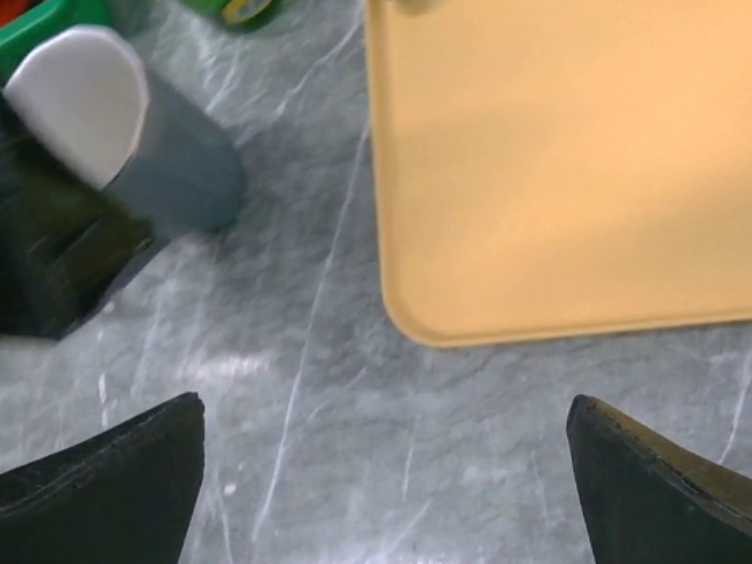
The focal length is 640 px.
> How far are the gripper fingertips from the yellow tray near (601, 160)? Round it.
24 cm
